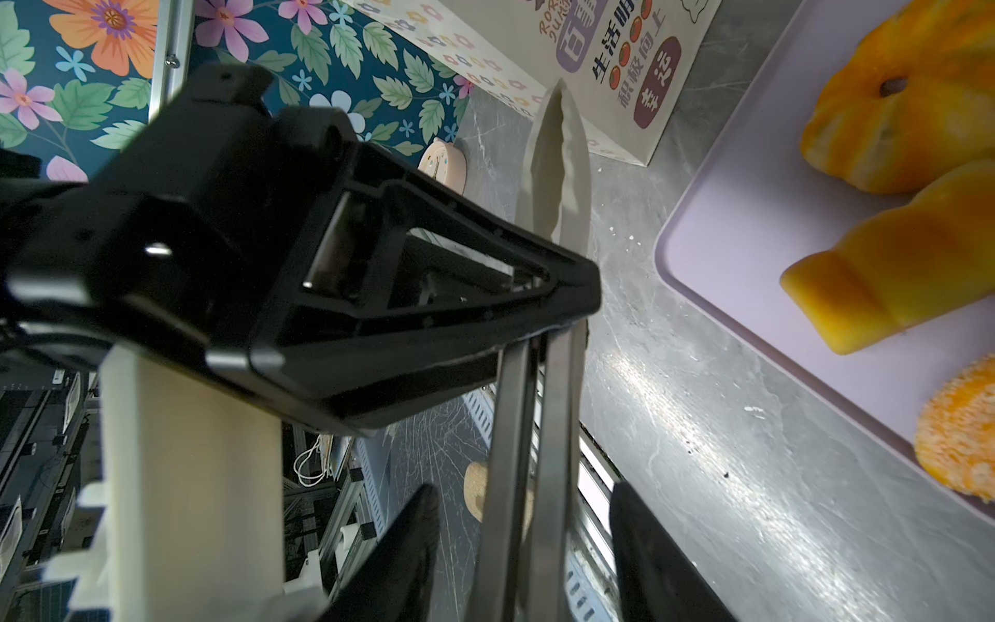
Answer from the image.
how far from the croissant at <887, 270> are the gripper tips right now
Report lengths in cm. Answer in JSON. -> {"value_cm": 19.9}
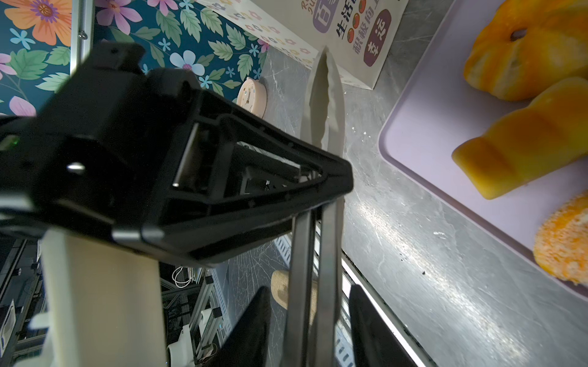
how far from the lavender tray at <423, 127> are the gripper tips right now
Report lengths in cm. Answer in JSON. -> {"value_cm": 26.9}
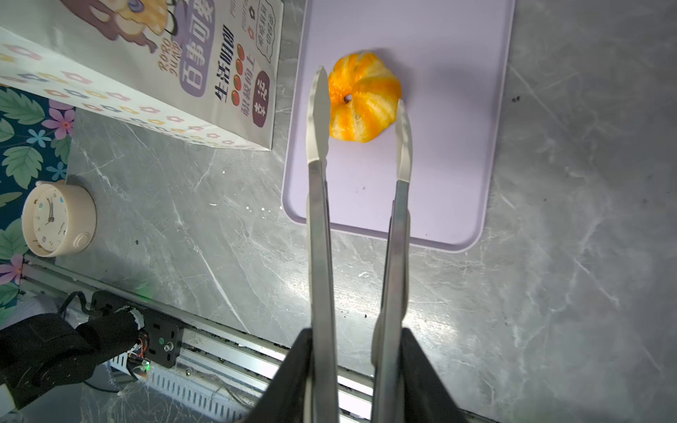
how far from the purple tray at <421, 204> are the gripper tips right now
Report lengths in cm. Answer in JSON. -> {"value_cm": 23.6}
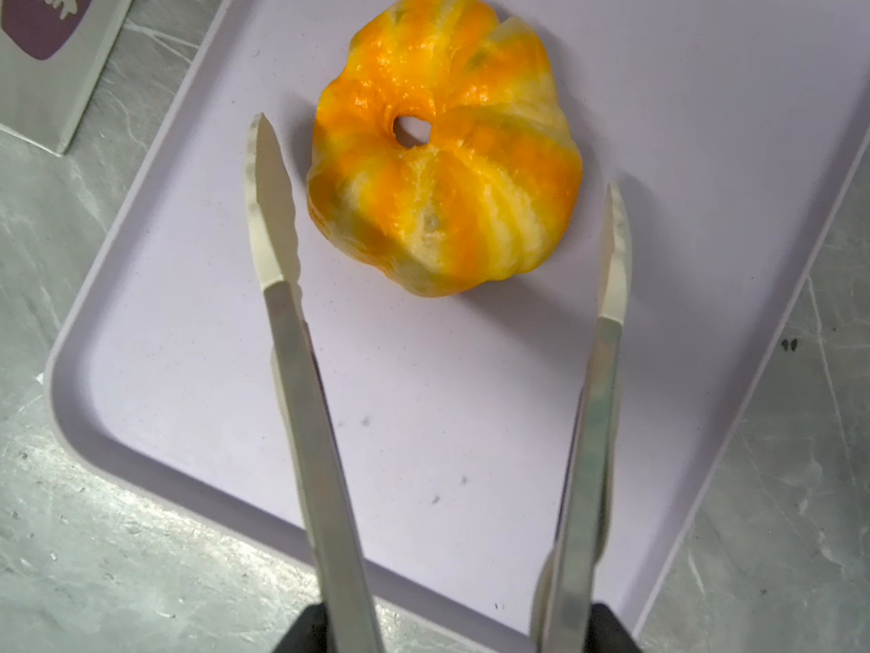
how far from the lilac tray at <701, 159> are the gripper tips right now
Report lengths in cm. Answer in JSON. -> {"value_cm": 22.3}
